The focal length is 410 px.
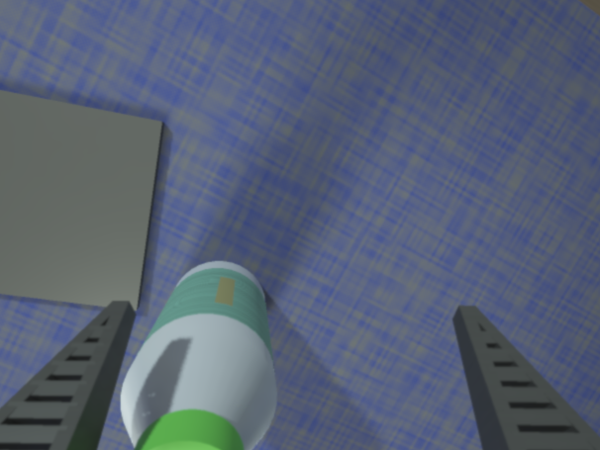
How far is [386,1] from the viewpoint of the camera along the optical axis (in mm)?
220

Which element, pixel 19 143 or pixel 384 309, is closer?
pixel 19 143

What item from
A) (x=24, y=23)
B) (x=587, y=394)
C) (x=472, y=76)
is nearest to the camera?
(x=24, y=23)

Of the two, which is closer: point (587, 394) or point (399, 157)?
point (399, 157)

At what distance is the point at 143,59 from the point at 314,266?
14.1cm

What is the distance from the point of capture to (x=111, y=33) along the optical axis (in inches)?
8.10

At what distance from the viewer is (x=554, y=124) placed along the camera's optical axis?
24.2 centimetres

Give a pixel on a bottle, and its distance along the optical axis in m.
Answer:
(203,373), 0.124 m

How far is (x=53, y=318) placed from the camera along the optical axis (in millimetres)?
223

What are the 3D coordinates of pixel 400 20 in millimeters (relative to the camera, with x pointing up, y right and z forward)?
(110, 54, 222)

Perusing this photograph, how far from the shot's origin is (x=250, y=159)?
223 mm

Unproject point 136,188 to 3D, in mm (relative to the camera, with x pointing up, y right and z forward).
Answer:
(19, -84, 212)

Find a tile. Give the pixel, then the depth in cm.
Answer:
(68, 200), 20.9 cm

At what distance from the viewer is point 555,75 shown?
0.779 feet

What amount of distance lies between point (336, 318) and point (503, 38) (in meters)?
0.185

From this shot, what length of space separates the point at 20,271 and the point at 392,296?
0.659 ft

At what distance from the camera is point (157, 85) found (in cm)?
21.2

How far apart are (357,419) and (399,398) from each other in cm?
2.9

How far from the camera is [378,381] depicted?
0.253 m
